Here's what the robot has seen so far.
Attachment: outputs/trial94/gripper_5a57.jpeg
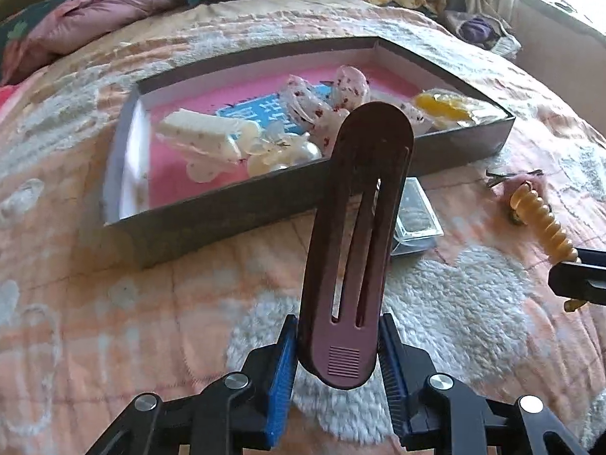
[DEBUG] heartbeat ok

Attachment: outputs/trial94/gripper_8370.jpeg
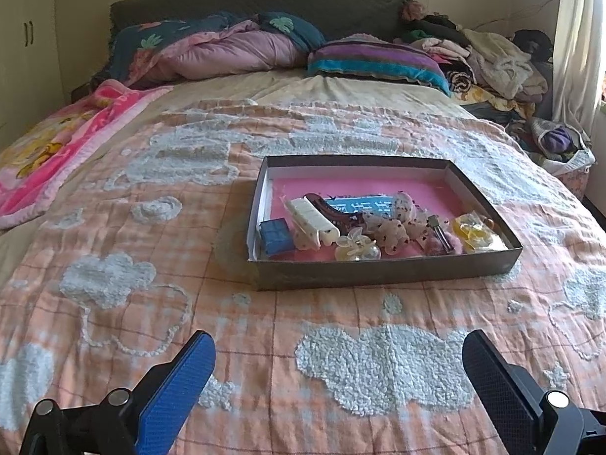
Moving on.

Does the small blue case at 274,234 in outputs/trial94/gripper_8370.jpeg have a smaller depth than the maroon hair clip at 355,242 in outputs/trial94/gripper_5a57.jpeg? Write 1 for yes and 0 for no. 0
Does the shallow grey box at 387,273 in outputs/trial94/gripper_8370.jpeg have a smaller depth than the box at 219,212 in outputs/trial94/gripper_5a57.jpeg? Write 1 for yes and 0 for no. 0
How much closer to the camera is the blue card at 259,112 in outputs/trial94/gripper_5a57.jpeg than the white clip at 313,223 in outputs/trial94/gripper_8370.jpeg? 0.068 m.
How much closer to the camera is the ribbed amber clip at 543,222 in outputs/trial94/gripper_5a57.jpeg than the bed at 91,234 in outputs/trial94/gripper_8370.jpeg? 0.193 m.
